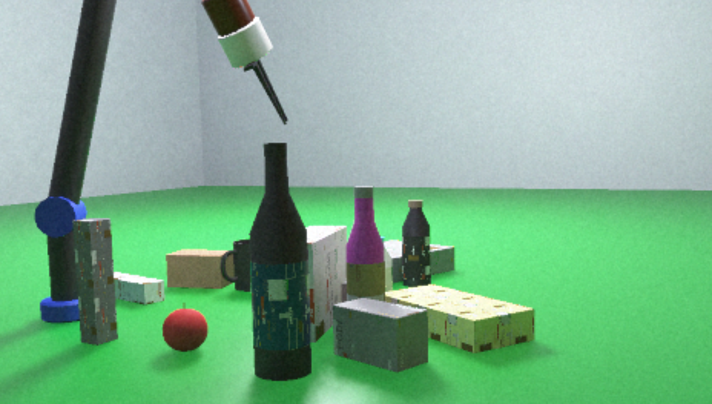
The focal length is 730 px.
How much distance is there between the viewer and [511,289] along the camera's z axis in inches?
57.37

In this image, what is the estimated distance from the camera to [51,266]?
1.250m

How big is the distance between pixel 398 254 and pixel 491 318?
559 millimetres

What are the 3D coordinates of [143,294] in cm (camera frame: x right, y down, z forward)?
(-40.8, 17.7, 137.2)

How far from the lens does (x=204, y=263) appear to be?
1.517 metres

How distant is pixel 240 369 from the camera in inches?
38.08

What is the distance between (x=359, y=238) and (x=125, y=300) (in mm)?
573

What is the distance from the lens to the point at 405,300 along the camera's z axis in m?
1.158

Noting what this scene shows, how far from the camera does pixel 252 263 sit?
92.4 cm

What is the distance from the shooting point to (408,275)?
149.8cm

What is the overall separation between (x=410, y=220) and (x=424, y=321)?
0.529 metres

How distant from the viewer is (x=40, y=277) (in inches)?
66.73

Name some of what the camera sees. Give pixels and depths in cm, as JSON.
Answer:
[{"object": "bottle", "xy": [416, 248], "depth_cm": 148.7}, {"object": "box", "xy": [198, 269], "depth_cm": 152.2}]

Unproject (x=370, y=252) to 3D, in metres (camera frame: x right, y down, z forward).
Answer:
(0.021, 0.077, 1.103)
